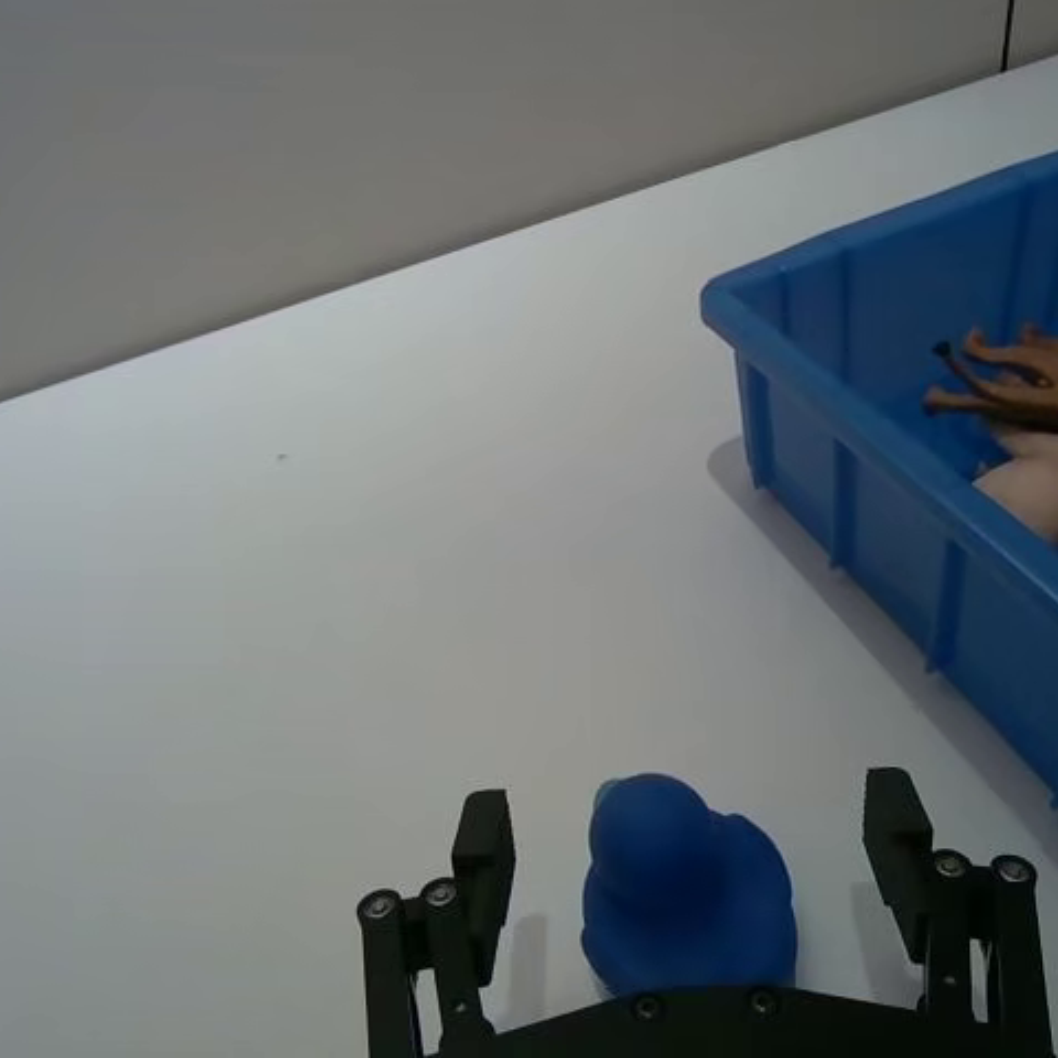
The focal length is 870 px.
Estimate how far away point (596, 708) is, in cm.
24.8
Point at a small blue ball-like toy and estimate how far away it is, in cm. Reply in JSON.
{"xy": [686, 889], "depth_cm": 16.7}
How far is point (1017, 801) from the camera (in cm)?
20.8
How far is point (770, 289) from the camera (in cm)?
27.1
